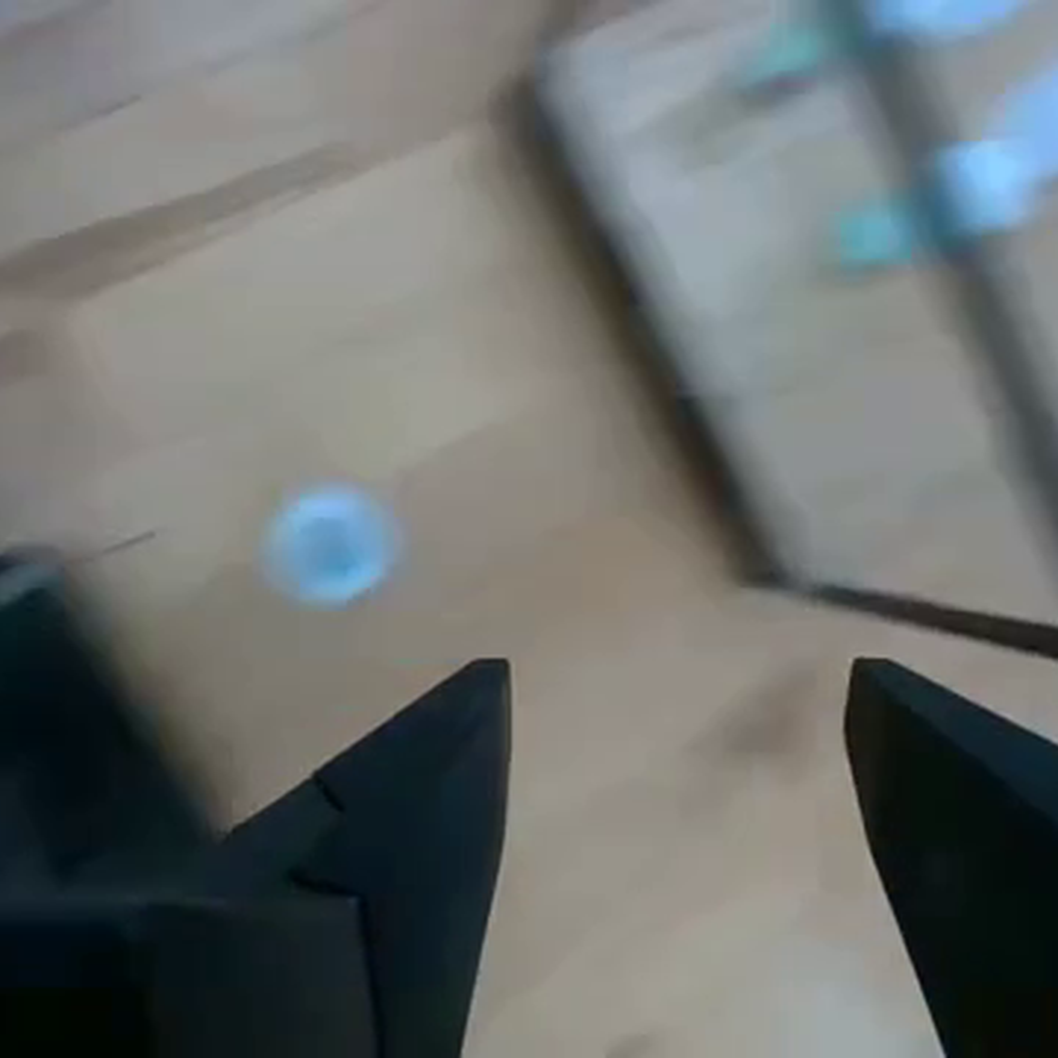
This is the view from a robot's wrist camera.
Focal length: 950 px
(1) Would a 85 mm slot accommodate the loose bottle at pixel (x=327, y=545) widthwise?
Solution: Yes.
